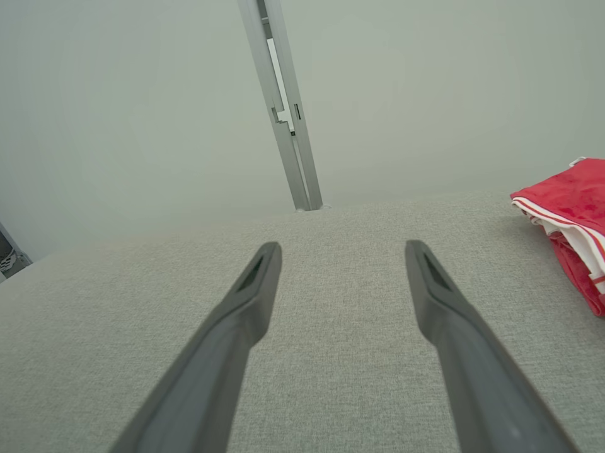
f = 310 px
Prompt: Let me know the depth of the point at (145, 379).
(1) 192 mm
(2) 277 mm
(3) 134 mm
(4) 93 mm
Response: 2

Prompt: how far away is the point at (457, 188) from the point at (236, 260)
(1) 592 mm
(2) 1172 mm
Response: 1

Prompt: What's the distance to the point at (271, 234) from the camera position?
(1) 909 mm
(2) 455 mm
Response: 2

